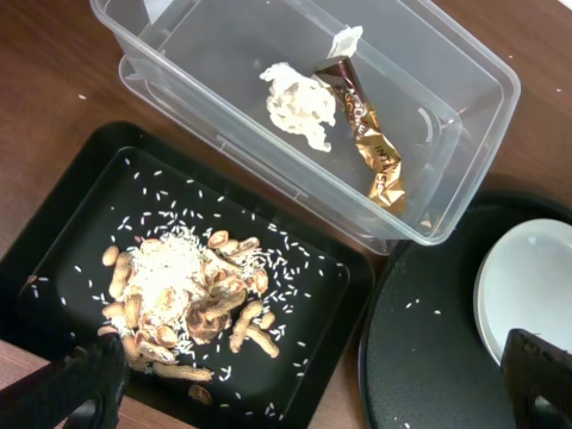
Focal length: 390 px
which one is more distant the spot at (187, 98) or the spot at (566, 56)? Of the spot at (187, 98) and the spot at (566, 56), the one farther from the camera is the spot at (566, 56).
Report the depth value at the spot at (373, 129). The image puts the spot at (373, 129) at a depth of 35.2 cm.
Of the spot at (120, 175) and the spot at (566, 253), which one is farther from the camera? Of the two, the spot at (566, 253) and the spot at (120, 175), the farther is the spot at (566, 253).
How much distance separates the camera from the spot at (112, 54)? The distance from the camera to the spot at (112, 54) is 37.4 cm.
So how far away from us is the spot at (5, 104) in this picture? The estimated depth of the spot at (5, 104) from the camera is 35.1 cm.
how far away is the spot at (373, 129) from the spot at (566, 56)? The spot at (566, 56) and the spot at (373, 129) sit about 34.6 cm from each other.
